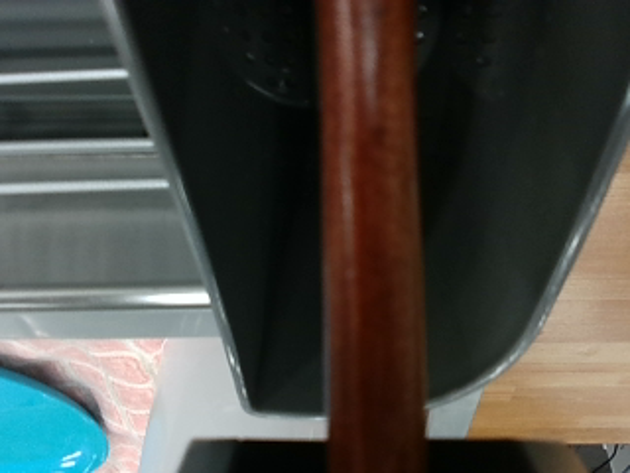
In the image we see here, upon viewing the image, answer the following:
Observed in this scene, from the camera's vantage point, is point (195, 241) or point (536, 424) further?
point (536, 424)

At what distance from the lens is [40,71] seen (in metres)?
0.192

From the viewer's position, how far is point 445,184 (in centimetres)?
14.0

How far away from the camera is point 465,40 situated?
5.84 inches

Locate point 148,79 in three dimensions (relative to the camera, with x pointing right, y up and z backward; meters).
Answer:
(-0.020, 0.018, -0.069)

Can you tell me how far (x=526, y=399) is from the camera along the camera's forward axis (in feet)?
1.575

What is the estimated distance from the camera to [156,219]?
17.5 cm

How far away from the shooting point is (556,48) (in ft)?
0.271

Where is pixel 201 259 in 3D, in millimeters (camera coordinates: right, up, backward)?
(-19, -4, -92)

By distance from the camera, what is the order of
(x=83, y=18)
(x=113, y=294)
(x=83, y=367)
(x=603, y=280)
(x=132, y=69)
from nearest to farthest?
1. (x=132, y=69)
2. (x=113, y=294)
3. (x=83, y=18)
4. (x=83, y=367)
5. (x=603, y=280)

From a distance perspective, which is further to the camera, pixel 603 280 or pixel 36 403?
pixel 603 280

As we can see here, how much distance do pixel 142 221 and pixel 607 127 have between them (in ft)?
0.448

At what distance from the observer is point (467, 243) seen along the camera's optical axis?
0.406 ft

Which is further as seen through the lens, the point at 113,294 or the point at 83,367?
the point at 83,367

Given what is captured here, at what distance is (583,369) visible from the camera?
441mm

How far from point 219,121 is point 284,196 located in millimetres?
60

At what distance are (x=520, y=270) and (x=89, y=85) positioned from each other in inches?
6.45

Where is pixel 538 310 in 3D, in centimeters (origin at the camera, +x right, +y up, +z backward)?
(3.3, -1.2, -9.3)

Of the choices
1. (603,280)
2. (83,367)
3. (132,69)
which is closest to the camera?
(132,69)

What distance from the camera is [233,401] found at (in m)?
0.193

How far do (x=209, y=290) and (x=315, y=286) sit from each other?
56mm

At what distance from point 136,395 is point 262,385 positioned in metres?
0.140
